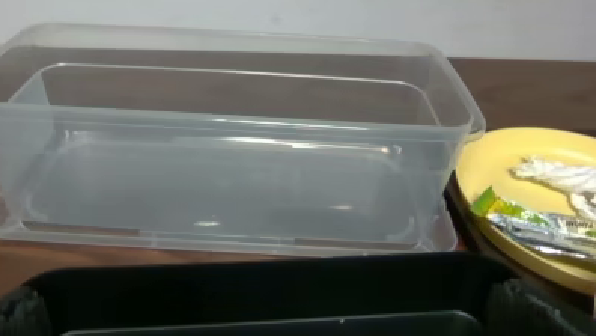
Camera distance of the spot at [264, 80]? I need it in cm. ~38.2 cm.
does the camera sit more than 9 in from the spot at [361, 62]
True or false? True.
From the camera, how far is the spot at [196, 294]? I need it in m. ~0.272 m.
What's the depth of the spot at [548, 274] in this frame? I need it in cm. ~32.0 cm.
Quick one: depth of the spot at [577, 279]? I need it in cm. ~31.3 cm.
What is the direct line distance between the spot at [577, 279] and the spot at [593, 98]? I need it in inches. ~12.4 in.
